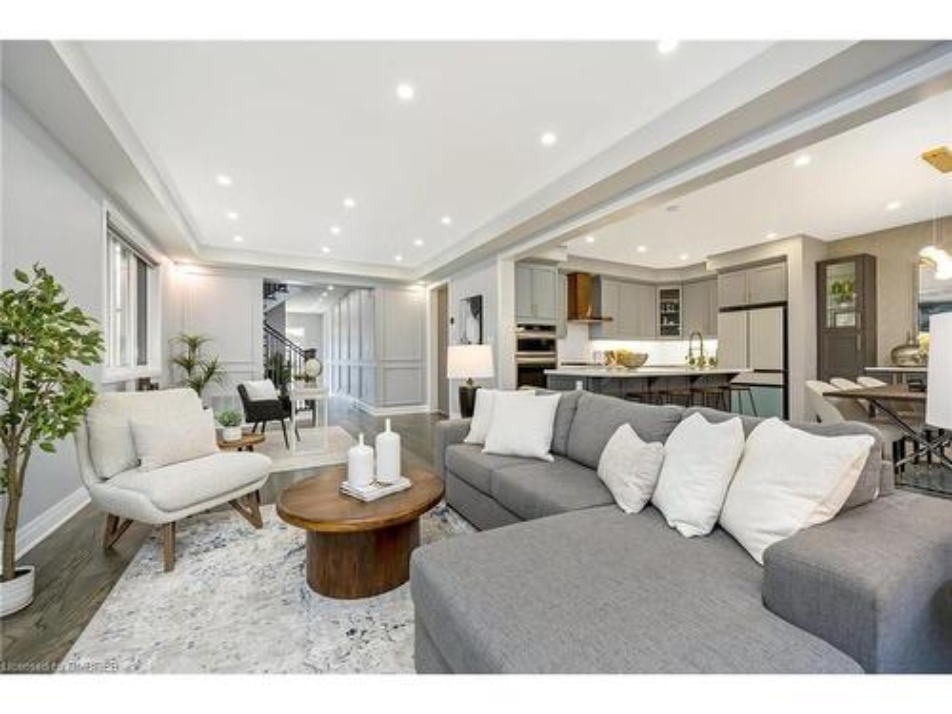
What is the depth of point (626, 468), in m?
1.80
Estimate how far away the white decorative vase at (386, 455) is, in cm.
211.3
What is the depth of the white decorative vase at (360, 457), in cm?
203.7
